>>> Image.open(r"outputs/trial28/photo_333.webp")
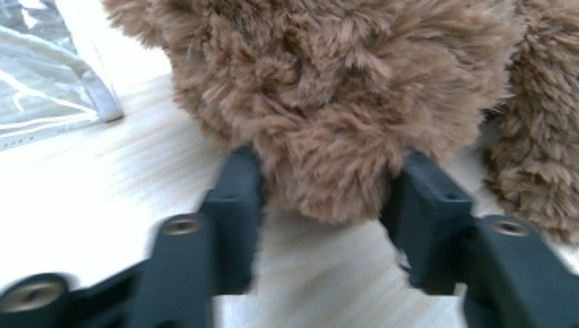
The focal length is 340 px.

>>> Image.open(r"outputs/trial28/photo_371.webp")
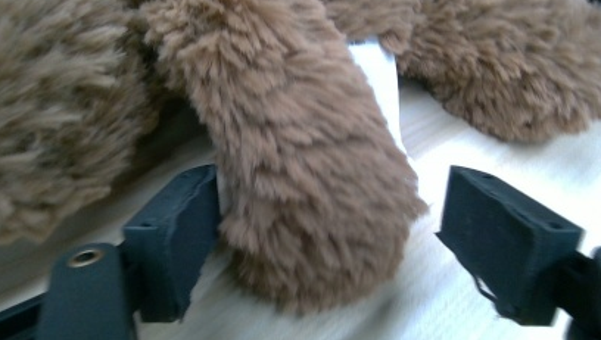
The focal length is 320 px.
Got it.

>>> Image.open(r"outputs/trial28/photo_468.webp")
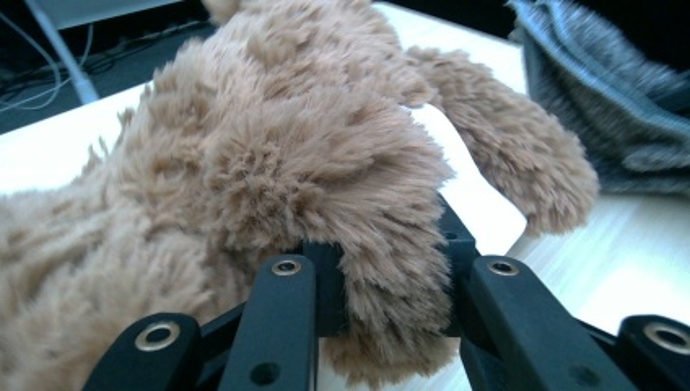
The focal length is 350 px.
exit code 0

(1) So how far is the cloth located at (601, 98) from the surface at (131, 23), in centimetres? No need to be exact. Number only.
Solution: 222
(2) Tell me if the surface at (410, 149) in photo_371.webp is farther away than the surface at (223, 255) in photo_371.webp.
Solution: Yes.
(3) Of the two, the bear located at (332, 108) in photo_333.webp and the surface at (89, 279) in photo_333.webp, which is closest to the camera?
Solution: bear located at (332, 108) in photo_333.webp
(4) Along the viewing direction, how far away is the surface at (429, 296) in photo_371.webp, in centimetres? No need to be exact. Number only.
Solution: 11
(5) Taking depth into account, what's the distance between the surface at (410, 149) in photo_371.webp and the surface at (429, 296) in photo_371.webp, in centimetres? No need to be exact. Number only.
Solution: 7
